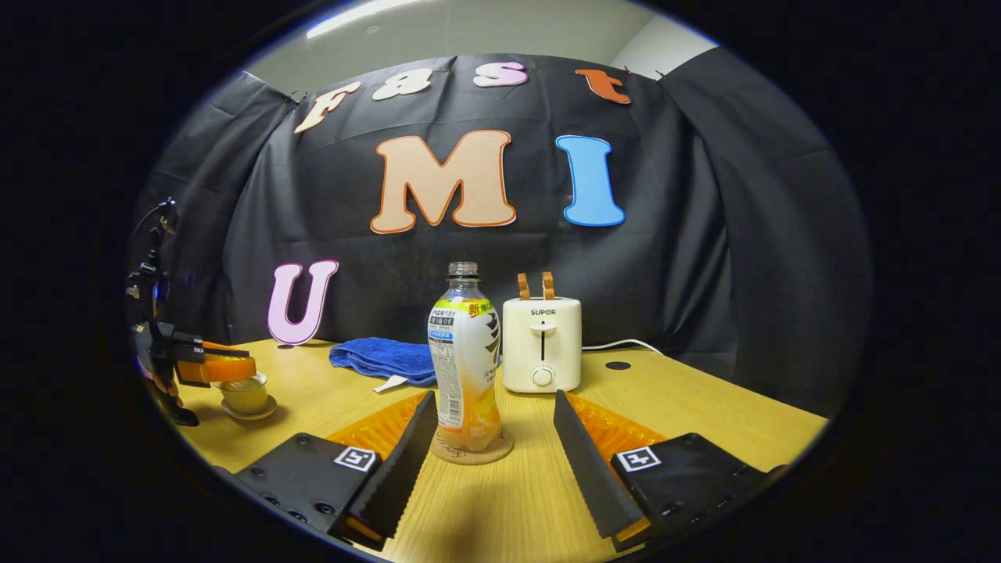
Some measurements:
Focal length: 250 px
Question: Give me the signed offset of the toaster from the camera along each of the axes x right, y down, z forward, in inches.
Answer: 2.0, 2.0, 12.4

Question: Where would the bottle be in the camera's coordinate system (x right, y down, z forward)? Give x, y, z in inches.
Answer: -1.0, 1.1, 6.8

